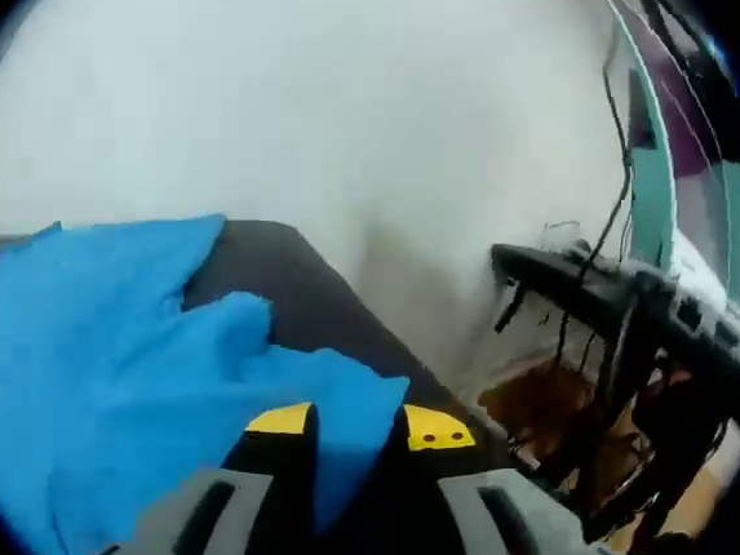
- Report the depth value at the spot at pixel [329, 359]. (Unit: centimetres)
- From the viewpoint of this photo, the spot at pixel [329, 359] is 14.3 centimetres away.
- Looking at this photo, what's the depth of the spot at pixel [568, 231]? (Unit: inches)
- From where the picture was taken, the spot at pixel [568, 231] is about 39.7 inches away.
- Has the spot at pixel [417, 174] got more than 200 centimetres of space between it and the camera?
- No.
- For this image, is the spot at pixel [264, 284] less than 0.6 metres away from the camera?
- Yes.
